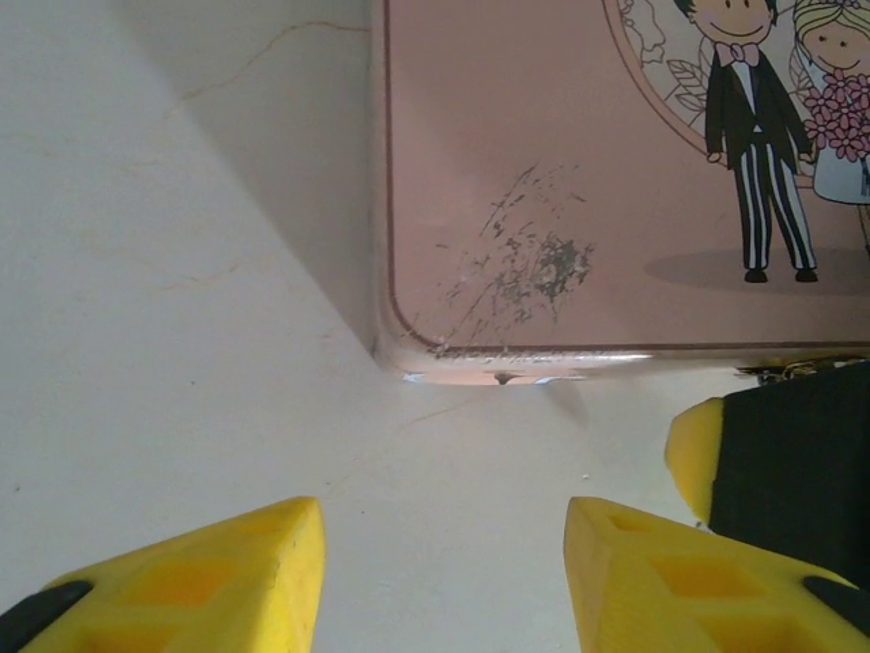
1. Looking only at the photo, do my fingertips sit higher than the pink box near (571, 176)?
No.
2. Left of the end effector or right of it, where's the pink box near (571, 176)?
Right.
